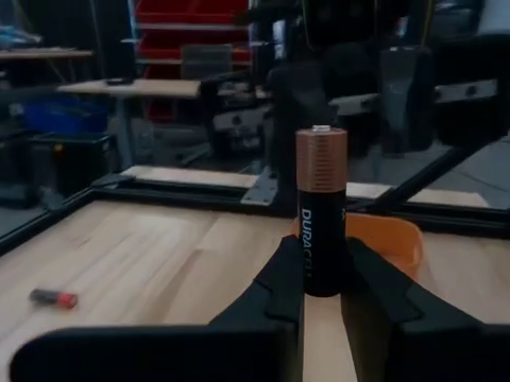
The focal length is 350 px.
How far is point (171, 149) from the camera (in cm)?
360.6
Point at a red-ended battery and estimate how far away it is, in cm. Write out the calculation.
Location: (46, 297)
Opposite edges: (30, 294), (77, 302)
Size in the image = √((77 - 30)² + (302 - 294)²) = 48 px
Actual size ≈ 5.4 cm
Distance from the camera = focal length · actual size / size in the image = 350 · 5.4 / 48 = 39.4 cm
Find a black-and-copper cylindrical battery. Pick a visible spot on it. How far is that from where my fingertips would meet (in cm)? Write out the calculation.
Where the fingertips would meet: at (320, 254), depth ≈ 11.0 cm
Black-and-copper cylindrical battery: at (322, 139), depth ≈ 9.0 cm
Ahead = object depth - fingertip depth = 9.0 - 11.0 = -2.0 cm
Right of the fingertips ≈ -0.1 cm
Down from the fingertips ≈ -3.3 cm
Straight-line distance = √(ahead² + right² + down²) = √((-2.0)² + (-0.1)² + (-3.3)²) = 3.9 cm
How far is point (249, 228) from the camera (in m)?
0.547
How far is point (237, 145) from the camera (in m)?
0.223
